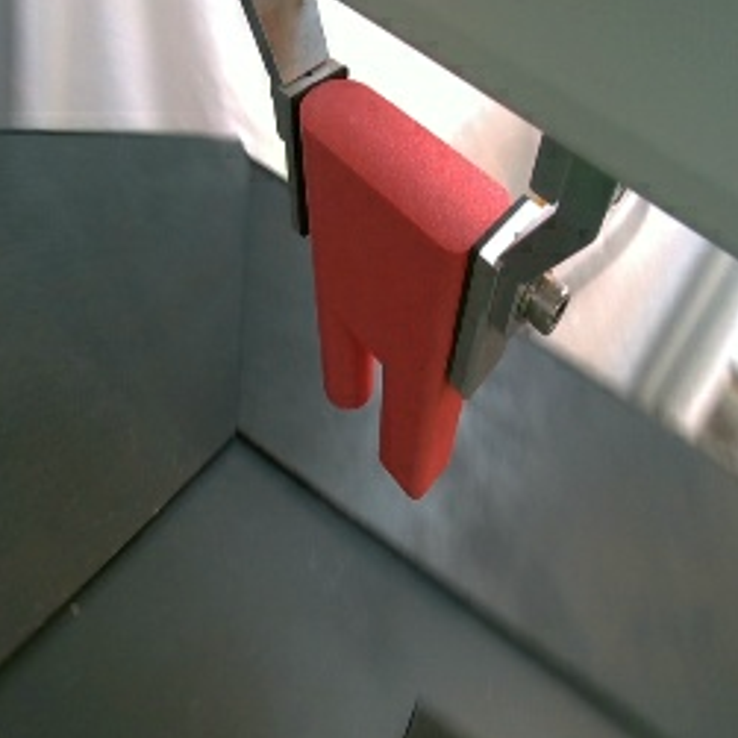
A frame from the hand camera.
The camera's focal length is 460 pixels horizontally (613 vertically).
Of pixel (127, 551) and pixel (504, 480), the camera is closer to pixel (127, 551).
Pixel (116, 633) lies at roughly twenty-seven centimetres from the camera.
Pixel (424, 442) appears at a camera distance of fifteen centimetres.
